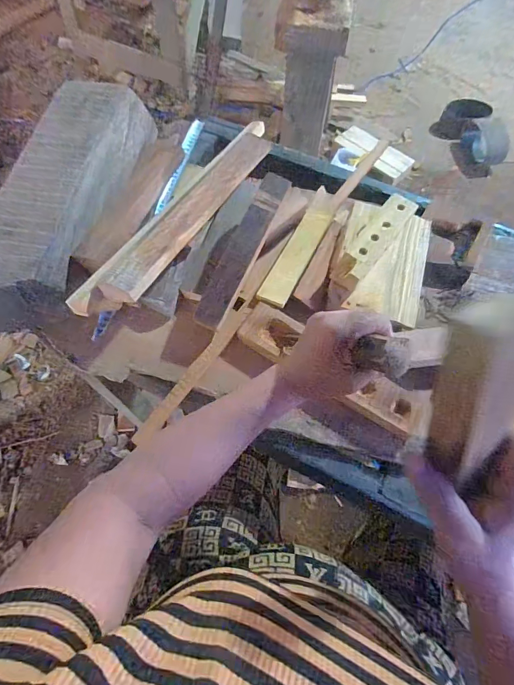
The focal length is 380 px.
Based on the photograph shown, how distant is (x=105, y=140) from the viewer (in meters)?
0.611

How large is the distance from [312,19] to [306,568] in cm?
143.5

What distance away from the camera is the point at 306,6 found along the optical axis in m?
1.166

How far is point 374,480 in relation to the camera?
1.462 feet

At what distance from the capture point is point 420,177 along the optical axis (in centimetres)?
182.5

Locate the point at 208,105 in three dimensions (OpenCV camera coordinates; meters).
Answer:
(-0.221, -1.075, 1.716)

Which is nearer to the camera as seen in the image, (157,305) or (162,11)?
(157,305)

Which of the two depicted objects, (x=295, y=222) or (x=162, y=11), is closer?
(x=295, y=222)

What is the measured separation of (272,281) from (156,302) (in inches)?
6.52

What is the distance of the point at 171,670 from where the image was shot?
0.607 ft

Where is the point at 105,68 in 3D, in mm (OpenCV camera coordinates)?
(-862, -1559, 2158)

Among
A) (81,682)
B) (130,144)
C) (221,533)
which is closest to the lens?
(81,682)

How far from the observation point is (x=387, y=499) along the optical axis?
1.430ft

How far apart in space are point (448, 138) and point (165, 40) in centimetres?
153.4

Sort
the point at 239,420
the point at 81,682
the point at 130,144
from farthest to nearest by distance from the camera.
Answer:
the point at 130,144
the point at 239,420
the point at 81,682

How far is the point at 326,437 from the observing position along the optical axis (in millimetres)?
469

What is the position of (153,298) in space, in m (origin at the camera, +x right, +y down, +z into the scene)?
(-0.145, -0.062, 0.529)

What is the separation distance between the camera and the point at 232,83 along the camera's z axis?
1.790m

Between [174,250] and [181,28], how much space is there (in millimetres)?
2022

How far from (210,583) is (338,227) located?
0.516 m

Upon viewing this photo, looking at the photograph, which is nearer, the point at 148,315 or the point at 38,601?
the point at 38,601

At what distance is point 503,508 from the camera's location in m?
0.247

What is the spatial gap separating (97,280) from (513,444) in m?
0.437
